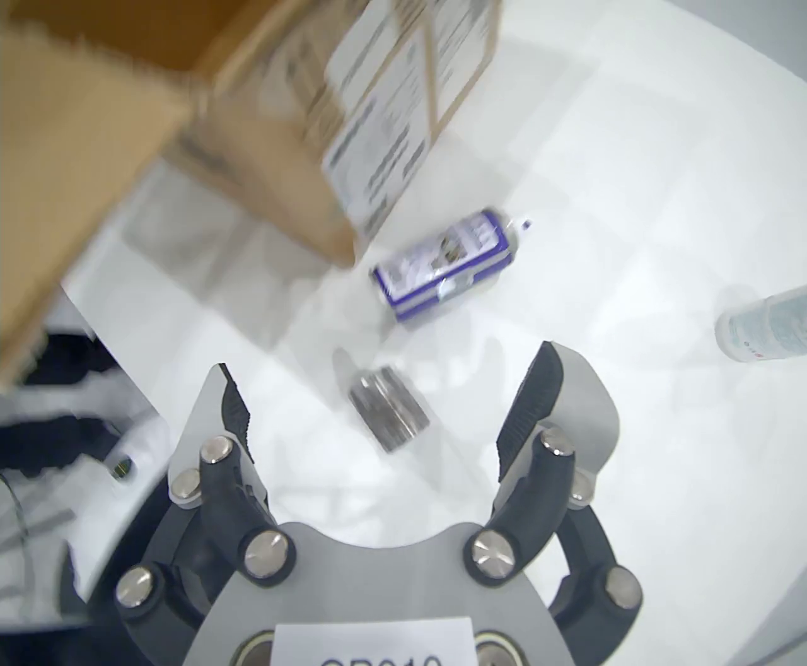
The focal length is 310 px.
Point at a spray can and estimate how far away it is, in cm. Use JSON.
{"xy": [480, 246], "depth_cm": 19.7}
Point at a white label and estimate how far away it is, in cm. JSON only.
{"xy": [416, 641], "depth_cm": 4.4}
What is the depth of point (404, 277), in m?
0.201
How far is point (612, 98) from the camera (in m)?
0.239
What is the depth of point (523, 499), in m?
0.065
